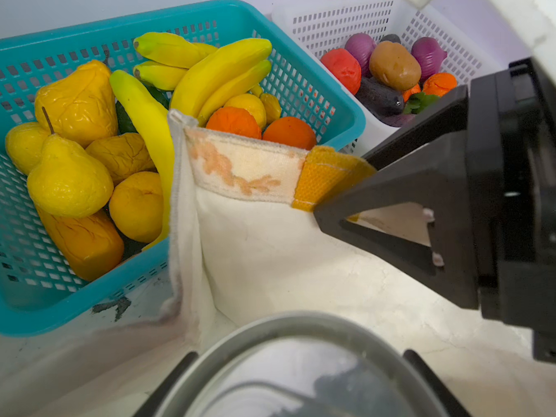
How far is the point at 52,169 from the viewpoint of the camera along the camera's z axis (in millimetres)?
239

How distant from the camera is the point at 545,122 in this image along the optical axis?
81 millimetres

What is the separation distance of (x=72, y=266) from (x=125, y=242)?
4.5 cm

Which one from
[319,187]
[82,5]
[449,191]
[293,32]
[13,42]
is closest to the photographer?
[449,191]

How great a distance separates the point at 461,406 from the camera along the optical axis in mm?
58

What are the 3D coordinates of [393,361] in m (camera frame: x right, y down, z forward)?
(0.029, 0.035, 0.067)

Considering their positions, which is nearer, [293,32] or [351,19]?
[293,32]

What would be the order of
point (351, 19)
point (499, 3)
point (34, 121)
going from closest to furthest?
1. point (499, 3)
2. point (34, 121)
3. point (351, 19)

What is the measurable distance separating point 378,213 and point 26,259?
263 millimetres

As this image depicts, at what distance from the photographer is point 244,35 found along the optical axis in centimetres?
40.2

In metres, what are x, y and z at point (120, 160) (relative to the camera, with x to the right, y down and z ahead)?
(-0.158, -0.045, 0.298)

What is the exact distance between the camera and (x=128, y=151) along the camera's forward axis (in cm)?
30.6

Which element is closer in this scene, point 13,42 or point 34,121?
point 13,42

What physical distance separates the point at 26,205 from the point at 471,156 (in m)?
0.362

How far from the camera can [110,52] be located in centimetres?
33.4

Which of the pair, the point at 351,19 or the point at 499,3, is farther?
the point at 351,19

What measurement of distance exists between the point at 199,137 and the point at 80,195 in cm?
17.4

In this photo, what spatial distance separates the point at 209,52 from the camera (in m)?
0.376

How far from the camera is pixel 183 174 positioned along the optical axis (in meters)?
0.135

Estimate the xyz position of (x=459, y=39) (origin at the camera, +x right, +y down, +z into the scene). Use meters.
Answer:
(0.336, -0.291, 0.487)

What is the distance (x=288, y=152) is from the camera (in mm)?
134

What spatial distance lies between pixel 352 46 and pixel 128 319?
50.2cm

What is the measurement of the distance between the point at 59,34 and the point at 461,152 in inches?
15.07
